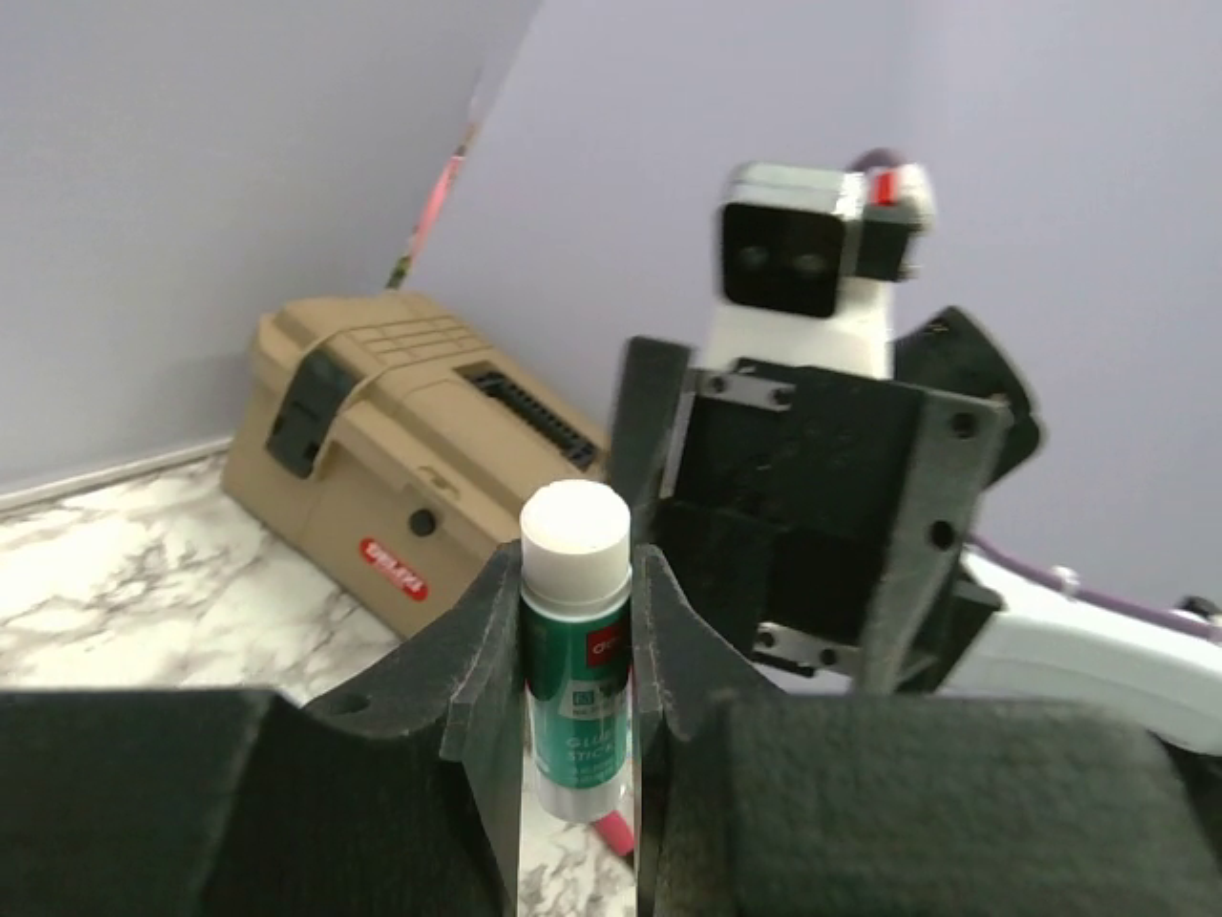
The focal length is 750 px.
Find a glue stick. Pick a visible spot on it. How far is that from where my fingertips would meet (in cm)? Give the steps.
Where the fingertips would meet: at (583, 562), depth ≈ 14.9 cm
Glue stick: at (575, 520), depth ≈ 11.9 cm
Forward = object depth - fingertip depth = 11.9 - 14.9 = -3.0 cm
Right of the fingertips ≈ 0.0 cm
Down from the fingertips ≈ -1.0 cm
Straight-line distance = sqrt(forward^2 + right^2 + down^2) = sqrt((-3.0)^2 + 0.0^2 + (-1.0)^2) = 3.2 cm
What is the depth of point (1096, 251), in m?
0.66
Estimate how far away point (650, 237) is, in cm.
78.8
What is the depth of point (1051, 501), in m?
0.72
